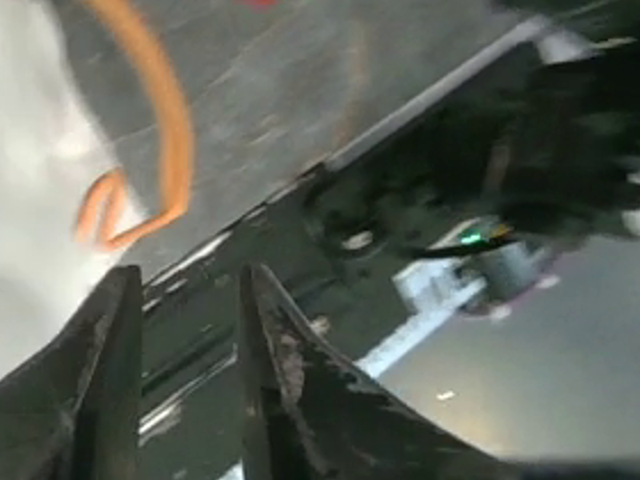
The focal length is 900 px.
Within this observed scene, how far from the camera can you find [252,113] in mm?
484

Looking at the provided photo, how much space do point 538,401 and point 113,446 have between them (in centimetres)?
52.7

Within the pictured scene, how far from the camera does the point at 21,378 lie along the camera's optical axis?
93 mm

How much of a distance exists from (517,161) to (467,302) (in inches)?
5.72

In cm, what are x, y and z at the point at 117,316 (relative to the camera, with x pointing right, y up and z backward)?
(-2.8, -1.0, -12.1)

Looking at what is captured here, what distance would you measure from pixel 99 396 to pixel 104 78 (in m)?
0.358

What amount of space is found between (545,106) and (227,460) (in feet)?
0.811

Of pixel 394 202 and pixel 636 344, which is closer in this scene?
pixel 394 202

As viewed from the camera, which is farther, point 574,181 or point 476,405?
point 476,405

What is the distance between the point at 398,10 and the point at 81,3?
19.8 cm

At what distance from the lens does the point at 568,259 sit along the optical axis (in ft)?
2.047

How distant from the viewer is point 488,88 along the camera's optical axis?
0.564m

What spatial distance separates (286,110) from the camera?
0.497m

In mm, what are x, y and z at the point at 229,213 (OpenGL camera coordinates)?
(-49, 15, -482)

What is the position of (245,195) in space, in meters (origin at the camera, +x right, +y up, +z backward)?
(-0.041, 0.025, -0.487)

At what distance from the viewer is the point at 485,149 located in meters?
0.491

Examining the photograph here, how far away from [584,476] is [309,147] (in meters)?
0.475

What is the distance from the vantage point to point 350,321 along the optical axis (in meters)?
0.528

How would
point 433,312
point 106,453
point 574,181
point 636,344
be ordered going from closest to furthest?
point 106,453 < point 574,181 < point 433,312 < point 636,344

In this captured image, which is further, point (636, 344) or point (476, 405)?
point (636, 344)

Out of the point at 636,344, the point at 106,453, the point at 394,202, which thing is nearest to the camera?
the point at 106,453

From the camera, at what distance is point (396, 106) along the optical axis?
1.767ft

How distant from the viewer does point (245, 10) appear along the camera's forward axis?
477mm
